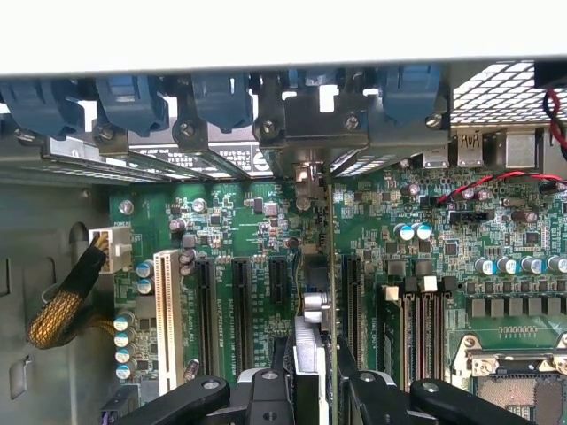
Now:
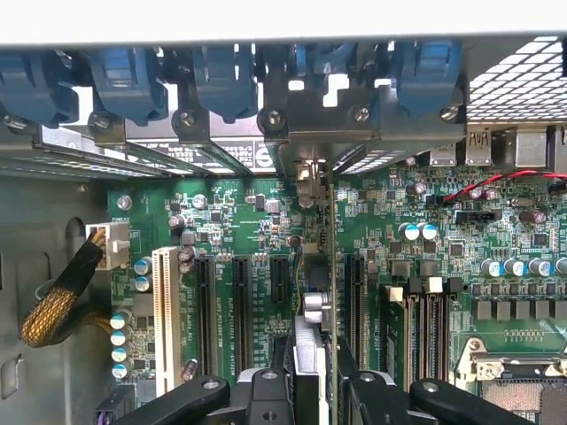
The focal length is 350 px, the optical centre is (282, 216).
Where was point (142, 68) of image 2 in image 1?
[144, 84]
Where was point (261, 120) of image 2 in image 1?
[257, 130]
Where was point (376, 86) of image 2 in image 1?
[366, 95]
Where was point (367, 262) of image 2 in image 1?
[363, 262]
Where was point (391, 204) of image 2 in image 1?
[386, 205]
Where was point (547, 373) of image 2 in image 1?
[540, 368]
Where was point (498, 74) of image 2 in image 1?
[482, 82]
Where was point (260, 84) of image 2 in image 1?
[255, 96]
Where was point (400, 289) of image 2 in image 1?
[396, 288]
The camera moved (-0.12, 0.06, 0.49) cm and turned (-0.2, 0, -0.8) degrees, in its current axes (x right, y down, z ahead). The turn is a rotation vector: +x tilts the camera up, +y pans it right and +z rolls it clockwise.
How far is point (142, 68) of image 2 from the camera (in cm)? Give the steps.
In image 1: (144, 84)
Lens distortion: small
With the camera's turn undone = (144, 84) rotated by (0.2, 0, 0.8) degrees = (146, 81)
Disparity in y = 81 - 68 = 13 px
Pixels from centre = 81 - 216 = -135 px
Depth = (focal length · move down - pixels from centre · move ahead) / disparity = (350 · 0.06 - (-135) · 0.49) / 13 = (21 - (-66.15)) / 13 = 87.15 / 13 = 6.7 cm
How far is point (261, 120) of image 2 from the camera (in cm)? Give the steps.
In image 1: (257, 130)
Lens distortion: small
With the camera's turn undone = (257, 130) rotated by (0.2, 0, 0.8) degrees = (258, 128)
Disparity in y = 128 - 120 = 8 px, too small to triangulate
Estimated depth ≈ 8.2 cm
